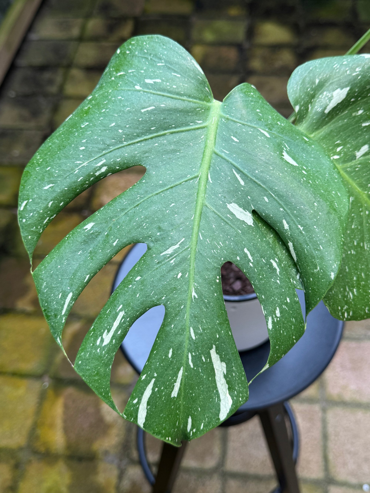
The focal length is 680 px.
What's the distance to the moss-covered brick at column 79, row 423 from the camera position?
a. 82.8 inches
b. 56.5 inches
b
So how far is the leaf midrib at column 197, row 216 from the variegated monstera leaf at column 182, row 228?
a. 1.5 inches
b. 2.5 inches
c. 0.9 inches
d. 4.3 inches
c
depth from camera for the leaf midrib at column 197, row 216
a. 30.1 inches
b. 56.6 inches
a
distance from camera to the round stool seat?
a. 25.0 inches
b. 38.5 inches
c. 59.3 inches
b
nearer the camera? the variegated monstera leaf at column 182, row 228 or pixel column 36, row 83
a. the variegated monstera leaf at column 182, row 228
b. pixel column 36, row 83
a
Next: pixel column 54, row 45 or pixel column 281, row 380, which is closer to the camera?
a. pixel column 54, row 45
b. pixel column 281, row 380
b
